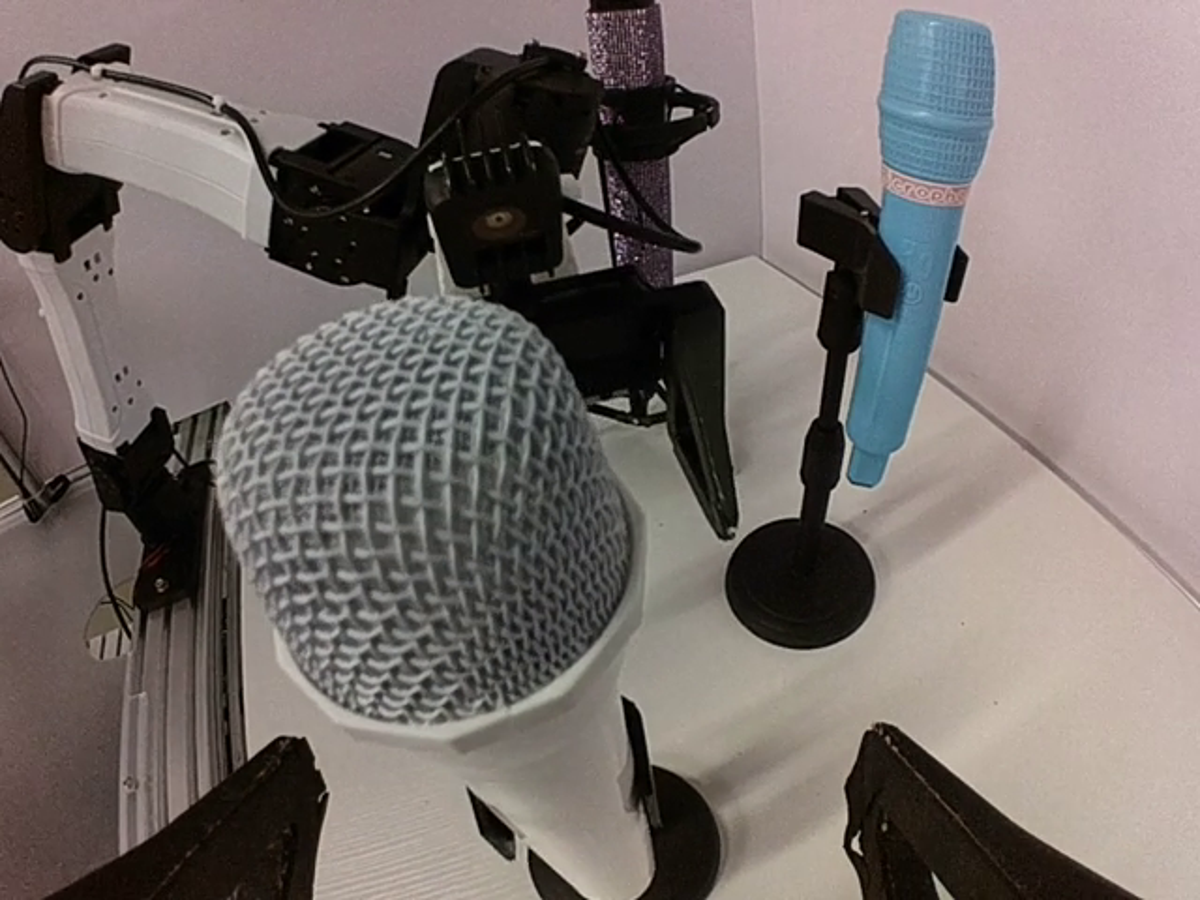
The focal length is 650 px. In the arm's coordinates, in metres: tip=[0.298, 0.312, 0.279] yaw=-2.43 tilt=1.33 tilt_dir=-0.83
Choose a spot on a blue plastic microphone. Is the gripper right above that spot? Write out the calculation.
Blue plastic microphone: at (940, 70)
Going straight down, the gripper lands at: (582, 779)
Error right in the picture ≈ 0.135 m
Error up in the picture ≈ 0.173 m
Picture right, in the arm's axes = (cos(yaw), sin(yaw)) = (cos(-2.43), sin(-2.43)) = (-0.757, -0.653)
Picture up, in the arm's axes = (-sin(yaw), cos(yaw)) = (0.653, -0.757)
Move = error right × picture right + error up × picture up = 0.135 × (-0.757, -0.653) + 0.173 × (0.653, -0.757) = (0.011, -0.219) m
New position = tip + move = (0.298, 0.312) + (0.011, -0.219) = (0.309, 0.093) m
Distance to move = √(0.011² + (-0.219)²) = 0.219 m
Lined up (within 0.02 m)? 0.219 ≥ 0.02, so no
